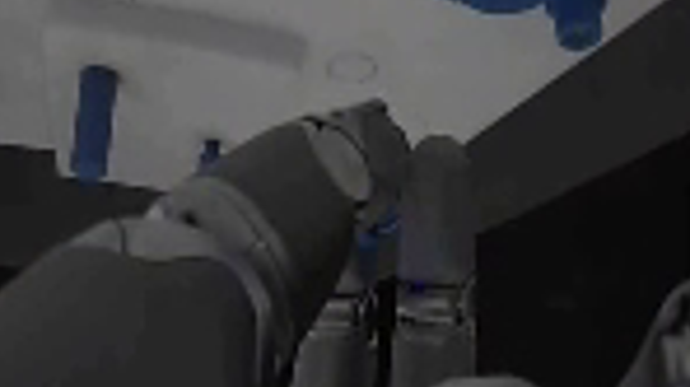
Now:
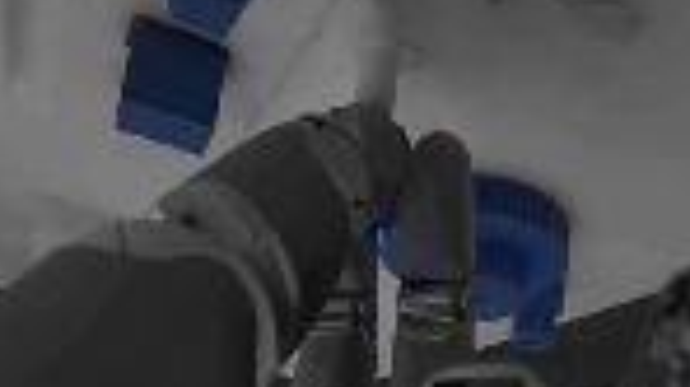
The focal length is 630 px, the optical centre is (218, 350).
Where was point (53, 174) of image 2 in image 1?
out of view
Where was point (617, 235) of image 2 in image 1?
out of view
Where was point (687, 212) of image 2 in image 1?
out of view
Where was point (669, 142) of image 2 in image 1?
out of view
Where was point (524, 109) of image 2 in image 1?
out of view
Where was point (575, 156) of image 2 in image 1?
out of view
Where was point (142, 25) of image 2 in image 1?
out of view
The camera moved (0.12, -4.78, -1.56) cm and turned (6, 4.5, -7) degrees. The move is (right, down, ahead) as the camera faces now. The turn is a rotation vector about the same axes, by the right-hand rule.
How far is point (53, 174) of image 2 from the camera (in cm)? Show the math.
In image 1: out of view, so can't triangulate
Depth by eye: about 22.7 cm
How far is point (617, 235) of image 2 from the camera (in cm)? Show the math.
In image 1: out of view, so can't triangulate
Depth by eye: about 17.6 cm
